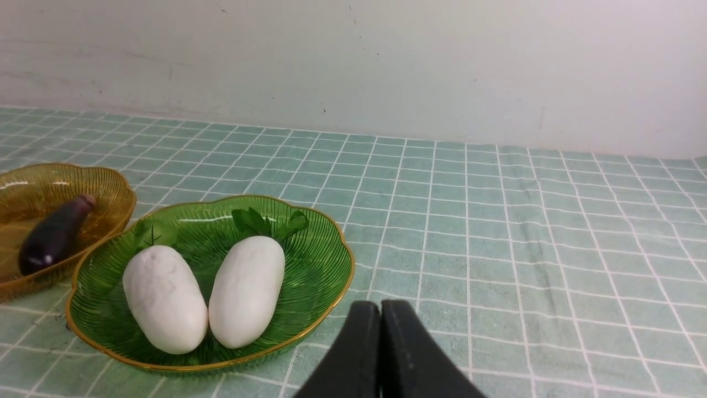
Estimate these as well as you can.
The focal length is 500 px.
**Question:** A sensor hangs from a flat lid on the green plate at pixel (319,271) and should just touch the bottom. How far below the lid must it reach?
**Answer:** about 0.038 m

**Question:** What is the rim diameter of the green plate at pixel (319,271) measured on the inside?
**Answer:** about 0.240 m

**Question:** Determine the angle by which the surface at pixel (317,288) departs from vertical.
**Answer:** about 73 degrees

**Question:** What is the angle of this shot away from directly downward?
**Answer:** about 60 degrees

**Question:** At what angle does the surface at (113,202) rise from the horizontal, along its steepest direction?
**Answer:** about 35 degrees

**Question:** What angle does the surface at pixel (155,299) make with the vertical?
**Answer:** about 67 degrees

